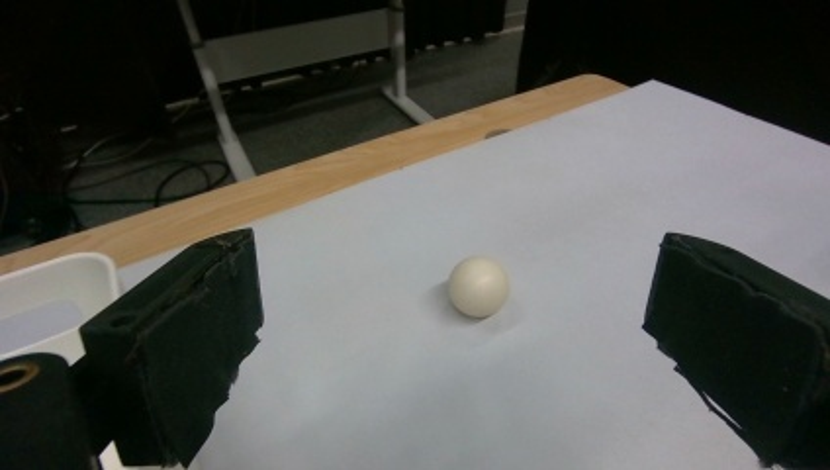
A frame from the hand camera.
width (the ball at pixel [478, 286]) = 40 mm
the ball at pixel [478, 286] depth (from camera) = 266 mm
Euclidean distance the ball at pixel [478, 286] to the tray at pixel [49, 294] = 225 mm
